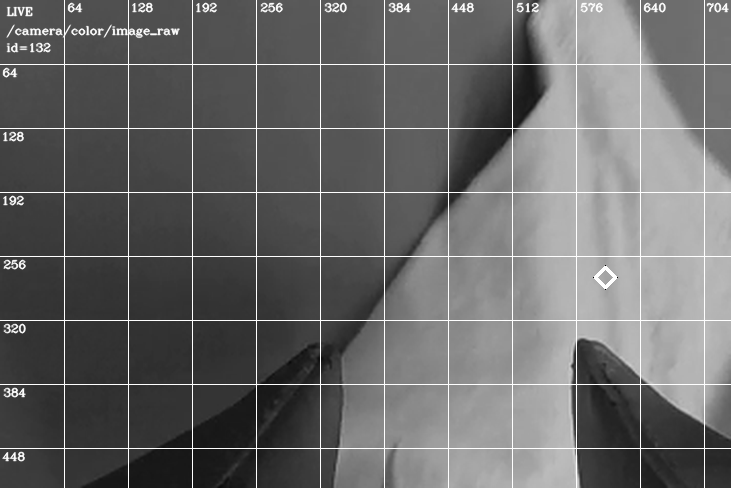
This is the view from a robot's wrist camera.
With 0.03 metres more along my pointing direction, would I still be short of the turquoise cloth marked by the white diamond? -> yes
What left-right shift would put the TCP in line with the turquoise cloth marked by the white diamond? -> 0.039 metres right
